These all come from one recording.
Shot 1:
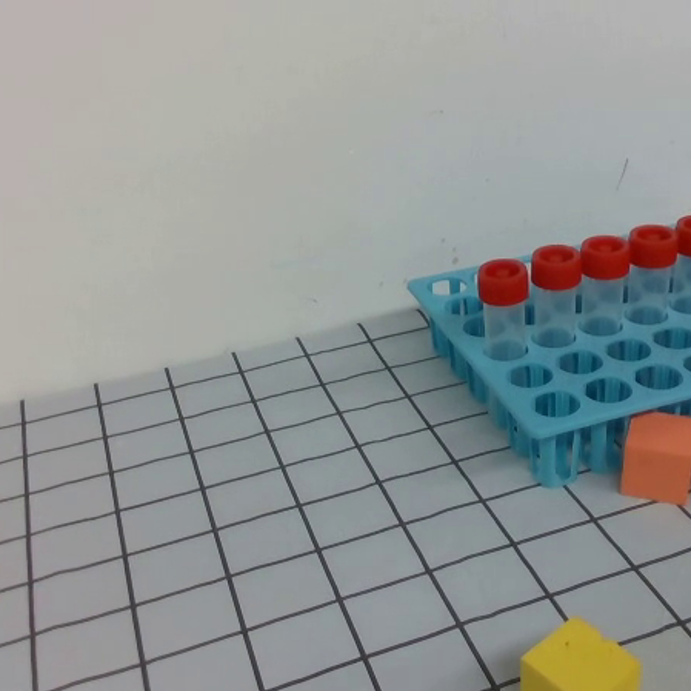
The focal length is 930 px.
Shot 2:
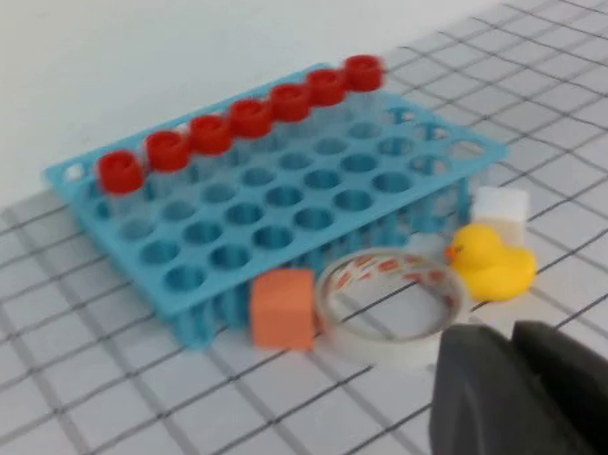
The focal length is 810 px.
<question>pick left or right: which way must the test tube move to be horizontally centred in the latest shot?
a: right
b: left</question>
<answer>a</answer>
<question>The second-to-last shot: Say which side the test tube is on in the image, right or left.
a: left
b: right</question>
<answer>b</answer>
